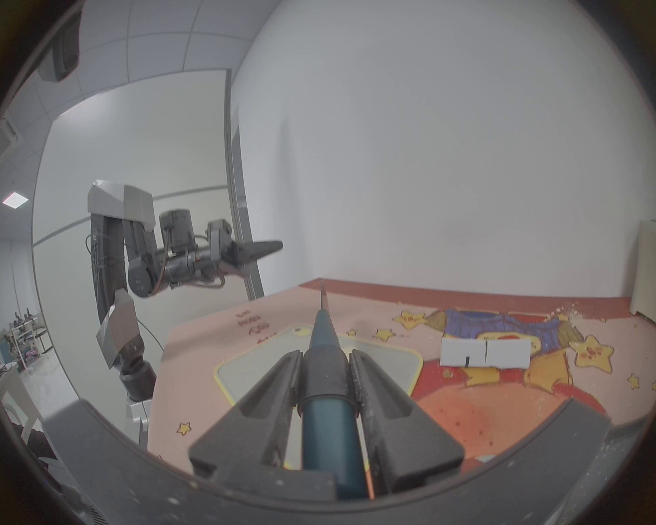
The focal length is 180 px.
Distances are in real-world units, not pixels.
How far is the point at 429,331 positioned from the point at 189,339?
51.3cm

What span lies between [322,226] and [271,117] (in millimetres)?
784

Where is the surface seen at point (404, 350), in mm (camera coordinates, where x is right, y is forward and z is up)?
(112, 227, -128)

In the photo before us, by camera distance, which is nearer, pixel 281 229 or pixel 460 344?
pixel 460 344

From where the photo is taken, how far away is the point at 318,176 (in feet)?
2.175

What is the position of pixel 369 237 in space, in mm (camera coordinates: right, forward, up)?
(133, 548, 78)

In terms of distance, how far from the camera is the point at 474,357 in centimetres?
15.7

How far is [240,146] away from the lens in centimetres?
130.9

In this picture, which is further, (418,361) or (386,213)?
(386,213)

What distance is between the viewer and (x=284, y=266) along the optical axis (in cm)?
102.9

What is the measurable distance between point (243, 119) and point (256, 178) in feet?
2.198

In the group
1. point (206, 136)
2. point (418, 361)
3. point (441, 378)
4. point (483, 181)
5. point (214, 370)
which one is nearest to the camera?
point (441, 378)

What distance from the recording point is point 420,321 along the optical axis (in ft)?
0.957

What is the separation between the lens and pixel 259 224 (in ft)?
3.970

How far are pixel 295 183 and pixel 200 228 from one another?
468mm

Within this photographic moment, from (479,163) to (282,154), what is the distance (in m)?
0.858

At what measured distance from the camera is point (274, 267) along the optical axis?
45.14 inches

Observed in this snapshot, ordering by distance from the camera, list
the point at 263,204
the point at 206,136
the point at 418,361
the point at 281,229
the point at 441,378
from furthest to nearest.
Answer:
the point at 263,204 → the point at 281,229 → the point at 206,136 → the point at 418,361 → the point at 441,378

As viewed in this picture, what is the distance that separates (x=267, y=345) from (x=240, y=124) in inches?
71.14

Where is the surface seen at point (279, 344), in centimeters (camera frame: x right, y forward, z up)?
(-8.7, 29.9, -14.9)

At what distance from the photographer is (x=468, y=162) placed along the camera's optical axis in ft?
0.962

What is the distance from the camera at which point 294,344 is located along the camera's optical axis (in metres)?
0.292

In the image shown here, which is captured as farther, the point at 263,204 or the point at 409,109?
the point at 263,204
